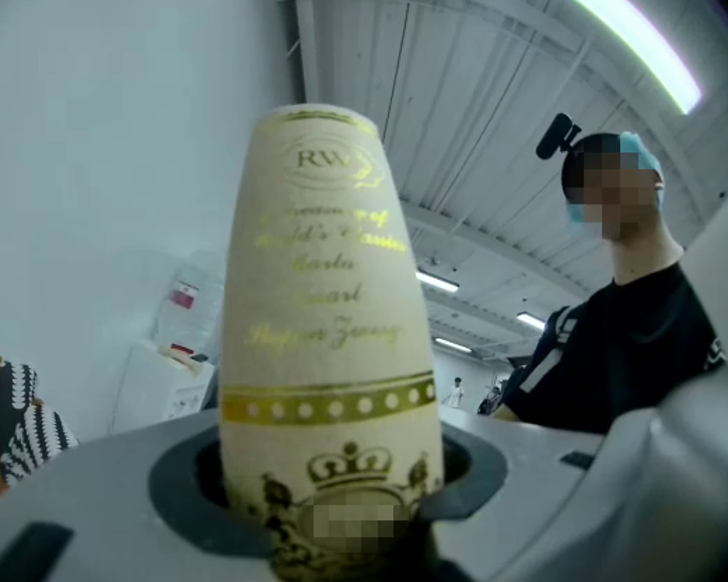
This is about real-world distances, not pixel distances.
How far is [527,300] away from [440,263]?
1.70m

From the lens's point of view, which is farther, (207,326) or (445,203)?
(445,203)

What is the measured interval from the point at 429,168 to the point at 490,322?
358.5 centimetres

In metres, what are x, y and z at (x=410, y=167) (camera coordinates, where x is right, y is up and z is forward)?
(0.462, 1.167, 1.848)

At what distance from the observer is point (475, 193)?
1892 mm

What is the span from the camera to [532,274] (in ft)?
7.84

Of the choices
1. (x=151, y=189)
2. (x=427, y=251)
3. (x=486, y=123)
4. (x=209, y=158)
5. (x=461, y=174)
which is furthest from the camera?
(x=427, y=251)

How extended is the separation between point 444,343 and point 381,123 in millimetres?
4377

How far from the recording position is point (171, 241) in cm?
71.3

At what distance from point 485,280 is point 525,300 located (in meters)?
0.90

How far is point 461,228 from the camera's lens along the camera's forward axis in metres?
2.28

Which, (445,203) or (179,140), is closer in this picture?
(179,140)

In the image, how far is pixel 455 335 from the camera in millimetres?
4636

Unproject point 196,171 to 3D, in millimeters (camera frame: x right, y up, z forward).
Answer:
(-758, 574, 730)

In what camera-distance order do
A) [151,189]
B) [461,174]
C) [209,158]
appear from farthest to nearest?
[461,174] → [209,158] → [151,189]

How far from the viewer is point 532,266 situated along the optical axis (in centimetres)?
234.8

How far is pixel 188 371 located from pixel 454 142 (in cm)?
230.9

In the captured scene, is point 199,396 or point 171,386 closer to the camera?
point 171,386

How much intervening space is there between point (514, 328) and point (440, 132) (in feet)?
13.81

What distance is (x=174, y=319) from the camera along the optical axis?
67.0cm

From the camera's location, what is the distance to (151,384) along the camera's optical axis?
568 mm

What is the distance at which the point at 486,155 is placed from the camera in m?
1.51

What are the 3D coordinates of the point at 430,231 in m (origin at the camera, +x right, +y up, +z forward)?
(0.821, 0.727, 2.532)
